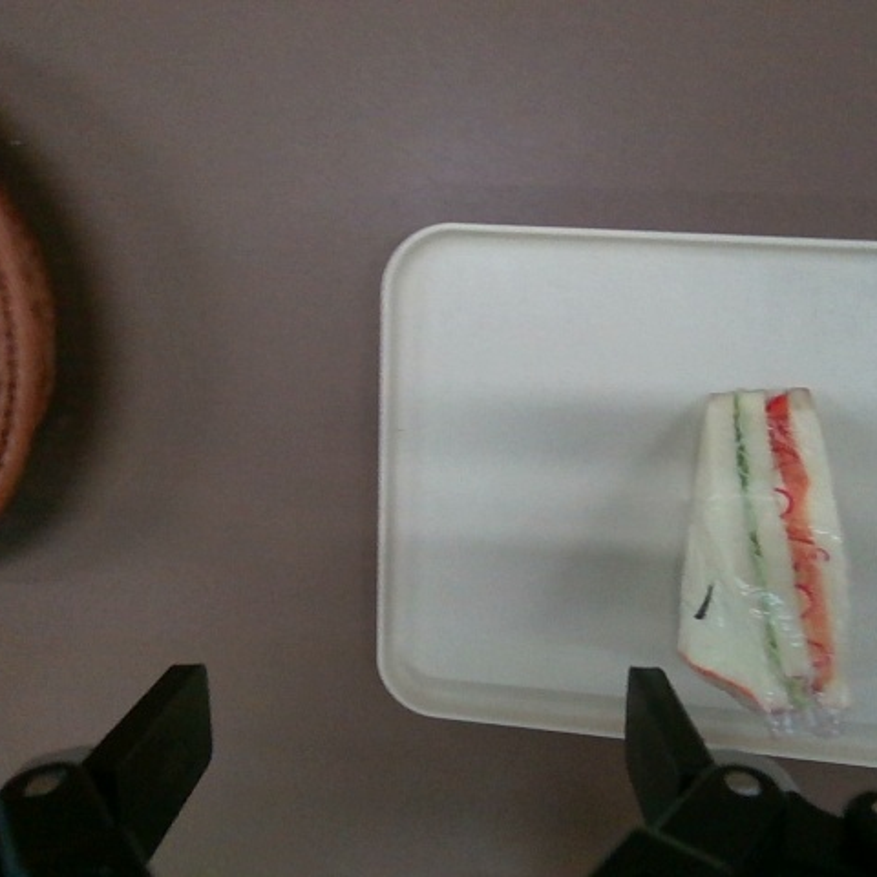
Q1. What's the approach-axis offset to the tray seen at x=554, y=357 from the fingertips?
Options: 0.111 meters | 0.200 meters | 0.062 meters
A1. 0.200 meters

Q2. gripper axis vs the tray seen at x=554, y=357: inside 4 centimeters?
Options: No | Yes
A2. No

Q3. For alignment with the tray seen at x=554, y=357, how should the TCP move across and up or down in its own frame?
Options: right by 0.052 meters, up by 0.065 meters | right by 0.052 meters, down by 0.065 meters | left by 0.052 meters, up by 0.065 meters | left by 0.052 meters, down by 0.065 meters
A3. right by 0.052 meters, up by 0.065 meters

